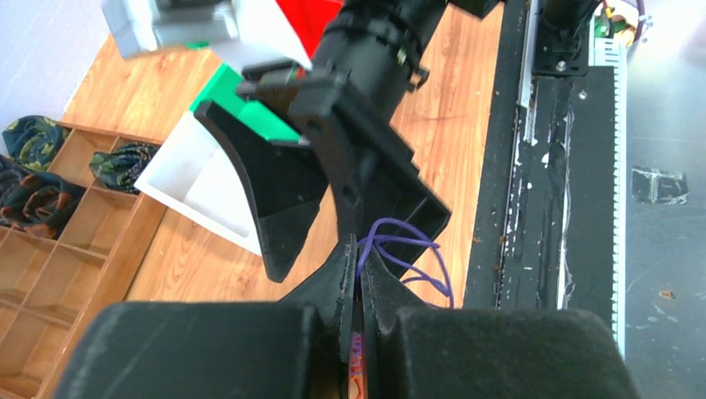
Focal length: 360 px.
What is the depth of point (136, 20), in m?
0.128
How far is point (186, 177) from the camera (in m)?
0.510
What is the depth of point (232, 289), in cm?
46.6
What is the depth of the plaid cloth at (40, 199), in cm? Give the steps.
True span ≈ 8.6 cm
Edge pixels: (25, 230), (53, 174)
Apparent span = √((53 − 25)² + (230 − 174)²) = 63 px
Depth = focal length × true span ÷ apparent span = 360 × 8.6 ÷ 63 = 49.1 cm
